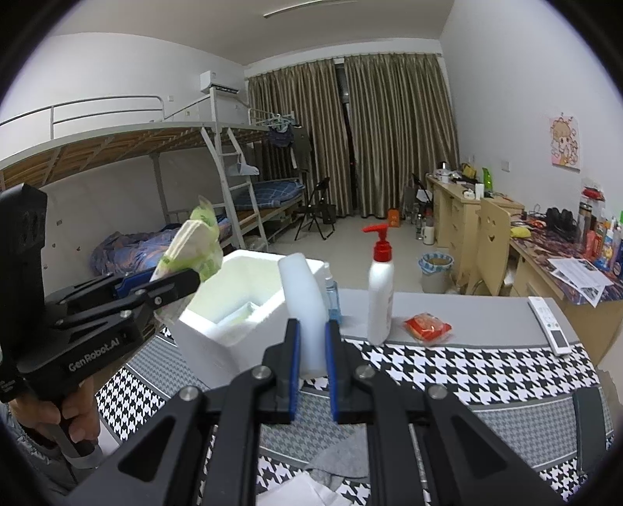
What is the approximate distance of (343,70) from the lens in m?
2.891

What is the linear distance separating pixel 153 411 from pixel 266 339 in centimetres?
26.5

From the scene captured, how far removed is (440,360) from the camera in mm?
323

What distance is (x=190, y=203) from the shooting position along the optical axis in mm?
2696

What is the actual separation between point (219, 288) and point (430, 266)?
1576mm

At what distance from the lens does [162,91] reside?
186.3 centimetres

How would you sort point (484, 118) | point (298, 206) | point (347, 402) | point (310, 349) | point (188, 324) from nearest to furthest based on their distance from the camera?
point (347, 402) < point (310, 349) < point (188, 324) < point (484, 118) < point (298, 206)

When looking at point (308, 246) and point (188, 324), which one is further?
point (308, 246)

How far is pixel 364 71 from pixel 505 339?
3951 millimetres

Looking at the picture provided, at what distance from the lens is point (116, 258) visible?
141.8 cm

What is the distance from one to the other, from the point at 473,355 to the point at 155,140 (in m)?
2.353

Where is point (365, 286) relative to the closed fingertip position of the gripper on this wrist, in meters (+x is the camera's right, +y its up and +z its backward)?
(0.441, -0.143, -1.821)

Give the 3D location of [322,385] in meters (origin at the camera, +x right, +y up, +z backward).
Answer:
(0.015, -0.178, -0.321)

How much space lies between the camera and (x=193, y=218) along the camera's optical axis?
0.526 feet

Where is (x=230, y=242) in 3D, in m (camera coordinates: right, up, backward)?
(-0.740, 0.207, -2.079)

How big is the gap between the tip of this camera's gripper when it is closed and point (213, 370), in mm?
190

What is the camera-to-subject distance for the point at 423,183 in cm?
326.1

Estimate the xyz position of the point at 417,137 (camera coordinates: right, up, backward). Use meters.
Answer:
(1.593, 1.927, -2.971)

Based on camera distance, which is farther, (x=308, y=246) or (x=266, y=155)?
(x=266, y=155)

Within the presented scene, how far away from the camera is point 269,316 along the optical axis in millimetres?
232

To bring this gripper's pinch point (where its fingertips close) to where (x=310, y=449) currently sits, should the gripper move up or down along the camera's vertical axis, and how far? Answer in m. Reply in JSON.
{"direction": "down", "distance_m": 0.189}

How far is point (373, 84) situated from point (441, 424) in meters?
4.009

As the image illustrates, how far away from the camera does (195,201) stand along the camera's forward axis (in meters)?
2.758

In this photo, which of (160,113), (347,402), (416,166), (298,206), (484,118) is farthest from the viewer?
(298,206)

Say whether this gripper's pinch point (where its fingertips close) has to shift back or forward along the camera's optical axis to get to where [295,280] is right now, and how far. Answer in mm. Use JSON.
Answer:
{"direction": "forward", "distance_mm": 26}

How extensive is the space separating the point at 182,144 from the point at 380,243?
267.4 centimetres

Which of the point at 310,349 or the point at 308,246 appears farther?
the point at 308,246
